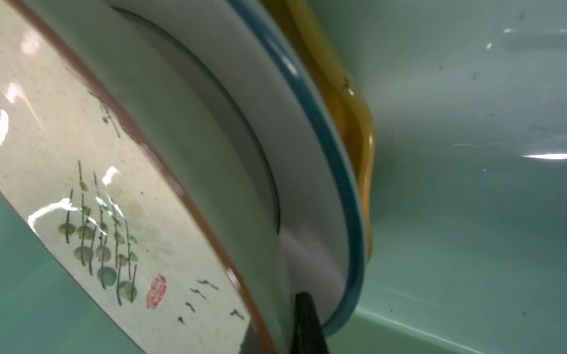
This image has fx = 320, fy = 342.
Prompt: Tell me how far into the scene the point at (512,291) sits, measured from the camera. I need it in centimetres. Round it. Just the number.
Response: 14

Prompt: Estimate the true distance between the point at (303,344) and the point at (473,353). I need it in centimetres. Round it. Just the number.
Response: 12

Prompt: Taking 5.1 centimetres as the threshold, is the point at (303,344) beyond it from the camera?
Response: Yep.

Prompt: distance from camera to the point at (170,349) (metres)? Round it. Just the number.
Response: 0.16

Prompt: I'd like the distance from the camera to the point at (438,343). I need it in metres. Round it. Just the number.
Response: 0.17

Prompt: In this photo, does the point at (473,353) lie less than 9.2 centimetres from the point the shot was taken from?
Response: Nope.

